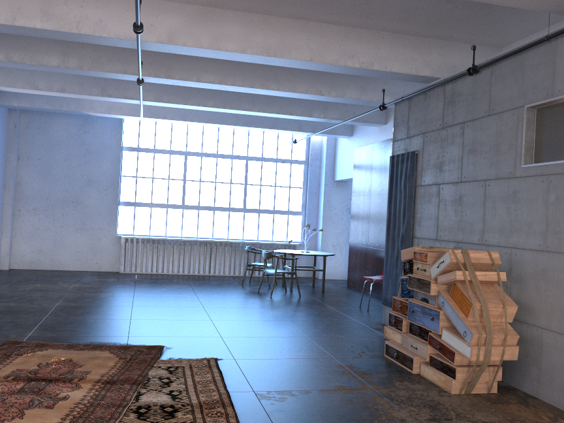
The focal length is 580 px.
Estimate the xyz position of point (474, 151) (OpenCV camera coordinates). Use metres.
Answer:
(2.15, -0.68, 6.44)

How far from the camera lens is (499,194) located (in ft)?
19.5

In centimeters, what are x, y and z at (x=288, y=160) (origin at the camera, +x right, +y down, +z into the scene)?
(16, -130, 1486)

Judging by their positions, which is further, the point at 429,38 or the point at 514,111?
the point at 429,38

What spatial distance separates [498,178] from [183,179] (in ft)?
31.2

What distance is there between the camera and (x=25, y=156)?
13.3 metres

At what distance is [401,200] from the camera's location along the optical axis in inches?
321

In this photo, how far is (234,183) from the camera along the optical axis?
14.5m

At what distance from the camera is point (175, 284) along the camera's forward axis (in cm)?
1191

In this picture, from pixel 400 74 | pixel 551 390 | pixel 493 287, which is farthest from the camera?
pixel 400 74

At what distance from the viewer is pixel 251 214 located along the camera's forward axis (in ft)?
48.1

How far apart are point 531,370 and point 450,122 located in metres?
3.07

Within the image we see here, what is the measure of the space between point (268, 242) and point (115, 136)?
4.47m

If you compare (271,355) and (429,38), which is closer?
(271,355)

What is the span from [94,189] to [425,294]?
387 inches

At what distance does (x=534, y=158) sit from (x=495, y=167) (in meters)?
0.49

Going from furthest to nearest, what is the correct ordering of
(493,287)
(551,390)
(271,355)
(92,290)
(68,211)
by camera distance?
(68,211) → (92,290) → (271,355) → (493,287) → (551,390)

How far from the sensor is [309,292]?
11762 millimetres

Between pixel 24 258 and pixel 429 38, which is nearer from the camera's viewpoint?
pixel 429 38

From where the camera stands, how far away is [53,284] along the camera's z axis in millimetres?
10979

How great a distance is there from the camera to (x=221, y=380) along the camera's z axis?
17.1 feet

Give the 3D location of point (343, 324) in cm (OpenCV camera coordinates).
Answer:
(90, 164, 836)

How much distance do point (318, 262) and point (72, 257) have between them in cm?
592
